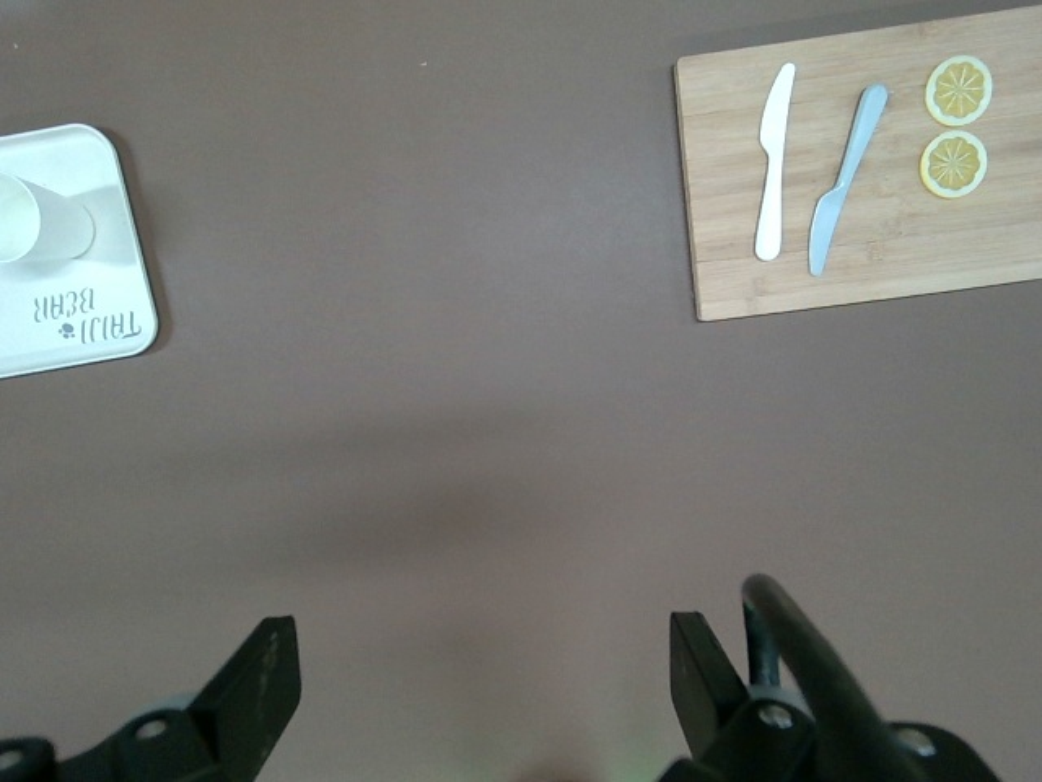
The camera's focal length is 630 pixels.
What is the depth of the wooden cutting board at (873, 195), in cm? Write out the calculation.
Real span ≈ 23.9 cm
Edge pixels: (853, 32), (886, 297)
Span in the image = √((886 − 853)² + (297 − 32)²) = 267 px
Distance from the camera = focal length × real span ÷ span in the image = 630 × 23.9 ÷ 267 = 56.4 cm
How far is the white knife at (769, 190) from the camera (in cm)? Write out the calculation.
Real span ≈ 17.1 cm
Edge pixels: (764, 260), (780, 68)
Span in the image = √((780 − 764)² + (260 − 68)²) = 193 px
Distance from the camera = focal length × real span ÷ span in the image = 630 × 17.1 ÷ 193 = 55.8 cm
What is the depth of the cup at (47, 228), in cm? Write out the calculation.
Real span ≈ 6.3 cm
Edge pixels: (47, 189), (47, 259)
Span in the image = 259 − 189 = 70 px
Distance from the camera = focal length × real span ÷ span in the image = 630 × 6.3 ÷ 70 = 56.7 cm
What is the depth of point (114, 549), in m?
0.655
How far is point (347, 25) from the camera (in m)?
0.580
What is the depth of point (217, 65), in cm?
58.7
